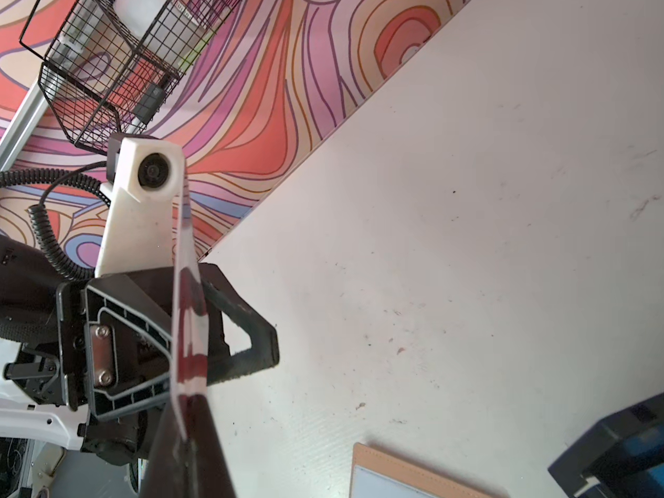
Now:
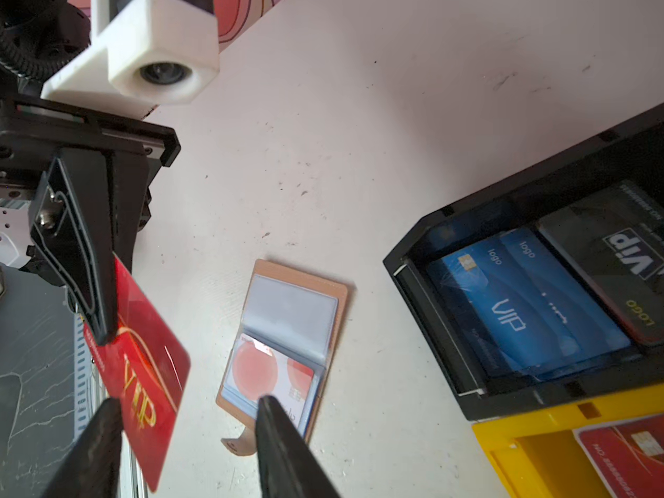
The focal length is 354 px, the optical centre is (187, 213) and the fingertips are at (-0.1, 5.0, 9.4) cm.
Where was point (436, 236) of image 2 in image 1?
[633, 442]
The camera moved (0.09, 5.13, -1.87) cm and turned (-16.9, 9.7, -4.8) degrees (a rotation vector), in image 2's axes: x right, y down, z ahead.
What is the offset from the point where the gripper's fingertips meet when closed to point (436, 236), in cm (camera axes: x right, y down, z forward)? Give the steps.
In image 1: (633, 442)
Lens distortion: small, but non-square pixels can throw off triangulation
Depth by eye ≈ 26.9 cm
Right of the camera ≈ 19.1 cm
Down from the camera ≈ 1.6 cm
From the fingertips = (right, down, depth) − fingertips = (19.1, 1.6, 26.9) − (-0.1, 5.0, 9.4) = (19.2, -3.4, 17.5) cm
Between the fingers? no
